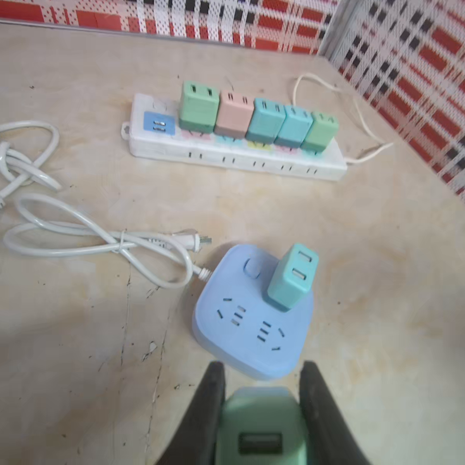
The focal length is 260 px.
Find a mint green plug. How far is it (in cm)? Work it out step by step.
Location: (198, 102)
Edge pixels: (180, 104), (217, 110)
Span in pixels = sqrt((217 - 180)^2 + (110 - 104)^2) = 37 px
Real span: about 4.2 cm
Distance from the camera = focal length * real span / span in pixels = 260 * 4.2 / 37 = 29.5 cm
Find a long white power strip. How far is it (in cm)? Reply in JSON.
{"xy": [157, 139], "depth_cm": 29.6}
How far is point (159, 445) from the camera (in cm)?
18.3
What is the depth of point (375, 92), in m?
0.695
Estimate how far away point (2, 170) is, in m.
0.226
